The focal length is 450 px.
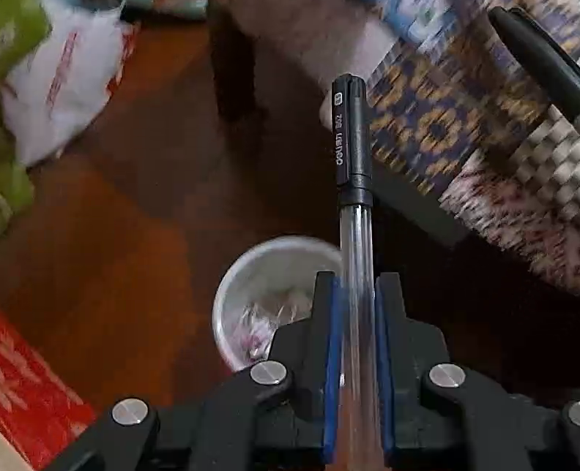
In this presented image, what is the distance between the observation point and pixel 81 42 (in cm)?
69.8

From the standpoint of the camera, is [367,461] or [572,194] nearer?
[367,461]

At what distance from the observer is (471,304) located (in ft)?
2.305

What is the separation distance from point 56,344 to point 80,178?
0.994 ft

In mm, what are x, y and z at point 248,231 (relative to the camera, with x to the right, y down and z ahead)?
(-69, -6, 751)

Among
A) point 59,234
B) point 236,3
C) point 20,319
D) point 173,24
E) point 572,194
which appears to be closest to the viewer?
point 572,194

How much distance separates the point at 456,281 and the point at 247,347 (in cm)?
35.7

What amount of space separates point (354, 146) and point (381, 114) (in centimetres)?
28.6

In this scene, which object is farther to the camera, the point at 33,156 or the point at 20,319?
the point at 33,156

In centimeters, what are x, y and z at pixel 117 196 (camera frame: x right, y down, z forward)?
(-31.2, -6.2, 76.6)

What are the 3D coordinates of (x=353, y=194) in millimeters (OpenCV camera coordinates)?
(19, -12, 131)

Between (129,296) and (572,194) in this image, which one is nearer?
(572,194)

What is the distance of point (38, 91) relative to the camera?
690 mm

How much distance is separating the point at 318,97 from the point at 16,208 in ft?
2.045

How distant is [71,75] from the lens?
0.716 metres

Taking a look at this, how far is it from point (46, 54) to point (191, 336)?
0.538 metres

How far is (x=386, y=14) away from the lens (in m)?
0.348

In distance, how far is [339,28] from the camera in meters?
0.400

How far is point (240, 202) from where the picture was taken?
0.769 meters

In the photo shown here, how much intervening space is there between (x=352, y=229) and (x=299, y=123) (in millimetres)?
737

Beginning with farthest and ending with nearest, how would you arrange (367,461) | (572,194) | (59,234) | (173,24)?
(173,24), (59,234), (572,194), (367,461)

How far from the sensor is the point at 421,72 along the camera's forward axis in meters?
0.381

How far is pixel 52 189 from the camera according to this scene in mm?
763
